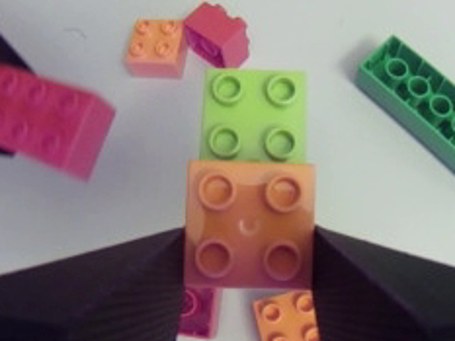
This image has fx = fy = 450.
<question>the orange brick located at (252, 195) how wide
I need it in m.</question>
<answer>approximately 0.032 m</answer>
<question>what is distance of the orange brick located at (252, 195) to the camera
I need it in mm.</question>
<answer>approximately 110 mm</answer>
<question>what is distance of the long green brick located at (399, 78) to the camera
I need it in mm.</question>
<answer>approximately 232 mm</answer>
